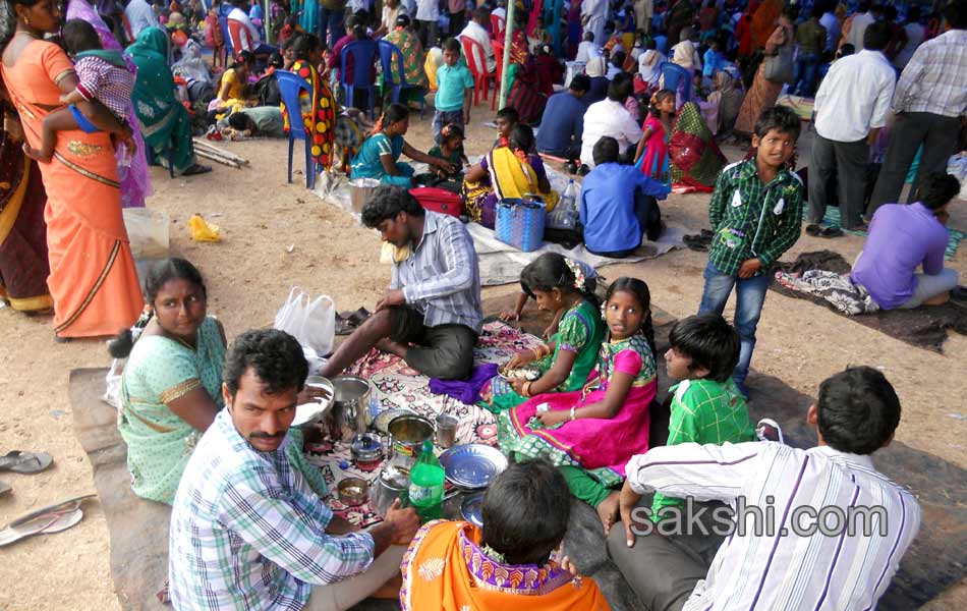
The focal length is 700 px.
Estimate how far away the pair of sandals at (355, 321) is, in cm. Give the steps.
Endpoints: (335, 322), (371, 313)
Real span ≈ 23.6 cm
Apparent span = √((371 - 335)² + (322 - 313)²) = 37 px
Depth = focal length × real span / apparent span = 700 × 23.6 / 37 = 446.5 cm
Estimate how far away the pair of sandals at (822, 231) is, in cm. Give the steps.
Endpoints: (805, 229), (843, 233)
Real span ≈ 36.1 cm
Apparent span = √((843 - 805)² + (233 - 229)²) = 38 px
Depth = focal length × real span / apparent span = 700 × 36.1 / 38 = 665.0 cm
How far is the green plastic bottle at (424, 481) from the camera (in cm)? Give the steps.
Endpoints: (428, 439), (424, 523)
Real span ≈ 31.3 cm
Apparent span = √((428 - 424)² + (523 - 439)²) = 84 px
Depth = focal length × real span / apparent span = 700 × 31.3 / 84 = 260.8 cm
